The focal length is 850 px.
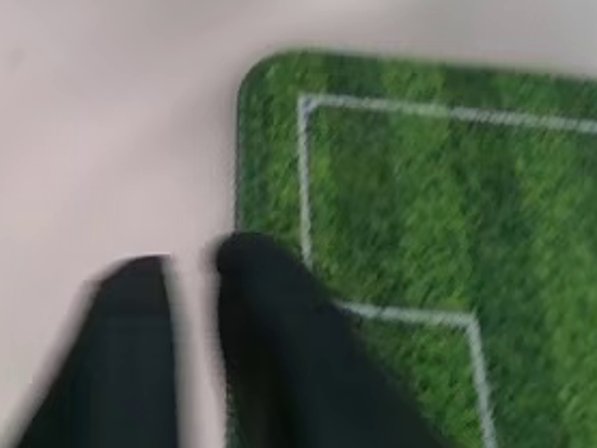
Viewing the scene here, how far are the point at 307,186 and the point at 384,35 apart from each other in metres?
0.051

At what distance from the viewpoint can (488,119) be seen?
0.193 m

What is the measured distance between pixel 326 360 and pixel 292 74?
0.122 meters

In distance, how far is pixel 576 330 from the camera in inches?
6.68

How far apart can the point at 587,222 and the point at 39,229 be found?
4.32 inches

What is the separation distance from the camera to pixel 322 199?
0.174m

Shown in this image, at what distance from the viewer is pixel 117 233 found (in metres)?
0.159

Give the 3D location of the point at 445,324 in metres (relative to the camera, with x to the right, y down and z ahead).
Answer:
(0.027, 0.019, 0.165)

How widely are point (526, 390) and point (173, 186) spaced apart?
2.97 inches

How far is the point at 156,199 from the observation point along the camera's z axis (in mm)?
165

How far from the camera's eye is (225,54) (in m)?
0.191

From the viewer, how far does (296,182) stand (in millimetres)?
175

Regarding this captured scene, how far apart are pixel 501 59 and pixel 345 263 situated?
7.1 cm

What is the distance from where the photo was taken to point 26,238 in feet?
0.506

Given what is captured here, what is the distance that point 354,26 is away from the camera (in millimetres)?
205

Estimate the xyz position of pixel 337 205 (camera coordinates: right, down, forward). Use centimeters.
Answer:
(0.7, -0.4, 17.5)

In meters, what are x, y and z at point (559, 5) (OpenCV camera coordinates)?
(0.063, -0.054, 0.221)

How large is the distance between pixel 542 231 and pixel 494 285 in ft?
0.057
